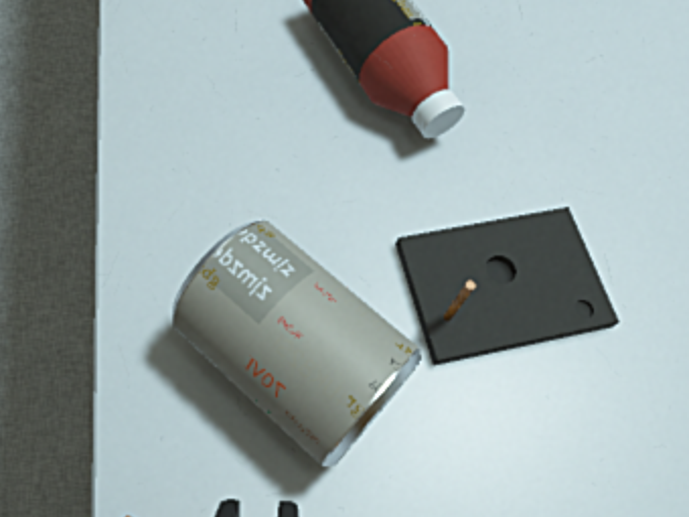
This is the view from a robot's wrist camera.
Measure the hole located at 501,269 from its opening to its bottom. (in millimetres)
7

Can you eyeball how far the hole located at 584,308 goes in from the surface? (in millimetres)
4

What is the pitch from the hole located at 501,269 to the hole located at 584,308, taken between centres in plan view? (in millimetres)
52

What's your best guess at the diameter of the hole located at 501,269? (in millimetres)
18

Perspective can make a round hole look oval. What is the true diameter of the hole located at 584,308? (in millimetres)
11

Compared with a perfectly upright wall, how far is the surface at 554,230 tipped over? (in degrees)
90

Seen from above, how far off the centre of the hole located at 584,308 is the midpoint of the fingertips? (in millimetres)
228

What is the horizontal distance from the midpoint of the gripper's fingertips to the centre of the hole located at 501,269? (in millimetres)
209

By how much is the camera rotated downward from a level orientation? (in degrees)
65

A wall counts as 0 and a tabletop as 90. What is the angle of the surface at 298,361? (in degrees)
64

